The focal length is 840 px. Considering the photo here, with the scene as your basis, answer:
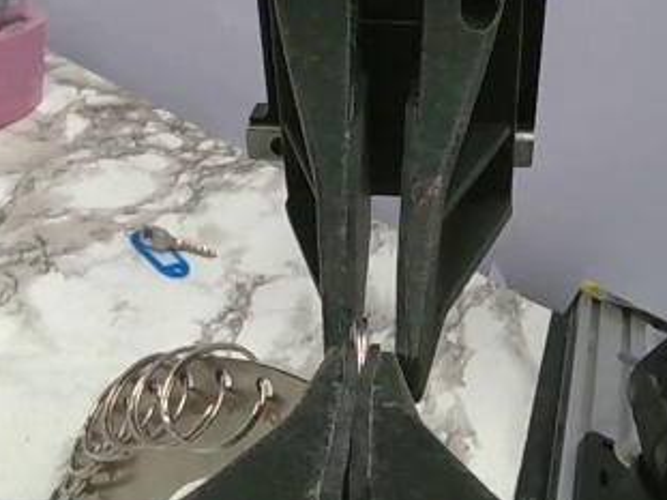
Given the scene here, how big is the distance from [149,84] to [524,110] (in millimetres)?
607

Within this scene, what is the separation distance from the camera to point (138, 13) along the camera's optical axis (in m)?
0.752

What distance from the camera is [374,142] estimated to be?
0.701 feet

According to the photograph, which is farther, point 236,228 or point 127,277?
point 236,228

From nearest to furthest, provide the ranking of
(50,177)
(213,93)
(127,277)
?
1. (127,277)
2. (50,177)
3. (213,93)

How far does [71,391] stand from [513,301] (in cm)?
37.2

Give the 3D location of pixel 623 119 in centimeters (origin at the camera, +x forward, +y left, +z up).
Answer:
(66.2, -23.3, 10.5)

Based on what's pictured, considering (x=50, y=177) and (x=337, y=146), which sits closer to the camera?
(x=337, y=146)

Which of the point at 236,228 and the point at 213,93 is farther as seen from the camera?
the point at 213,93

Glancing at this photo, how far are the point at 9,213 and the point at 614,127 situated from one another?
0.454 m

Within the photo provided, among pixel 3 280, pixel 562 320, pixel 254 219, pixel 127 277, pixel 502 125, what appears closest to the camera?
pixel 502 125

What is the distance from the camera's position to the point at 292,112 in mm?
206

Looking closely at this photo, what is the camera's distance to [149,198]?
607 mm

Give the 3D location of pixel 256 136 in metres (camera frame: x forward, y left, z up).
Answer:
(0.235, 0.021, 0.031)

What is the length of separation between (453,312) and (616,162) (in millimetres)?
191

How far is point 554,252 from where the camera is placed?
729 millimetres

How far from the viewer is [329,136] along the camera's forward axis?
174 mm

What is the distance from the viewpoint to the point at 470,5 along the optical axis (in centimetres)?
17.5

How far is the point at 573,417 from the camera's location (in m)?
0.575

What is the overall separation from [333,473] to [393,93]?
13.4cm

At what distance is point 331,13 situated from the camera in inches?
6.97

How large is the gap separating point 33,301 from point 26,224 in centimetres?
7.4

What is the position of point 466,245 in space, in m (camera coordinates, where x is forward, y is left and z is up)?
(0.204, -0.033, 0.001)
